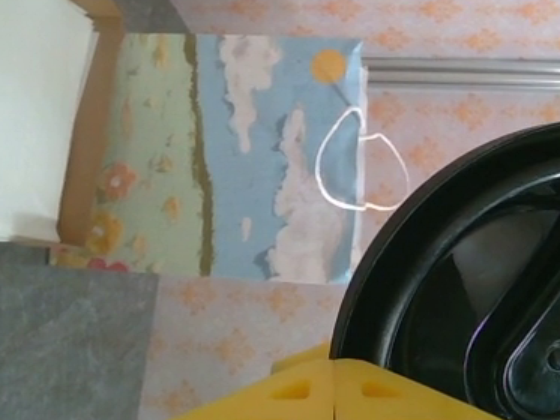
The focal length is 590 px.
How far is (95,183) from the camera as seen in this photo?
499 millimetres

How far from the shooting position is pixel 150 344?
0.828 meters

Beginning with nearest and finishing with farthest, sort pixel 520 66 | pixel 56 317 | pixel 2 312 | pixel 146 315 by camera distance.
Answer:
pixel 2 312
pixel 56 317
pixel 146 315
pixel 520 66

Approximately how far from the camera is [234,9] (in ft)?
2.538

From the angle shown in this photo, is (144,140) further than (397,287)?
Yes

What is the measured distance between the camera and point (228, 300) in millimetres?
825

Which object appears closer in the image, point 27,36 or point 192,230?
point 27,36

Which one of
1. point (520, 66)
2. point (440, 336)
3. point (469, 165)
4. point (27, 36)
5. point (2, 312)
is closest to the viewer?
point (469, 165)

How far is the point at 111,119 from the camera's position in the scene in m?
0.531

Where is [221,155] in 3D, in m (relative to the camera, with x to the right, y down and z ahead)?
(-0.050, -0.048, 0.511)

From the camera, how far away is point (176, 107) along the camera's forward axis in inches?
20.46

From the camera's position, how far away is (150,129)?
524mm

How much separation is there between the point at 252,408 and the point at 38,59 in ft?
1.443

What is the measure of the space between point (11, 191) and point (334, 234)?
0.244 meters

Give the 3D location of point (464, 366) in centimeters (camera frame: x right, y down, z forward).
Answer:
(3.8, 3.2, 12.2)

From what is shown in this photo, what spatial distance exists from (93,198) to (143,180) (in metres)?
0.047

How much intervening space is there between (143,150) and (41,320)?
17.2cm

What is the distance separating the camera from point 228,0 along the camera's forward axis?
0.752 metres

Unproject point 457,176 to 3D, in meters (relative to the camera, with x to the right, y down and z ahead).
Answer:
(0.030, -0.006, 0.099)

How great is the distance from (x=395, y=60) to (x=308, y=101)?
1.309 ft

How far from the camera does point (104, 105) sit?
1.676ft

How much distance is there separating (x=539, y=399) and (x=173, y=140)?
43.7 centimetres

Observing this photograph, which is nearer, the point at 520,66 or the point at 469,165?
the point at 469,165
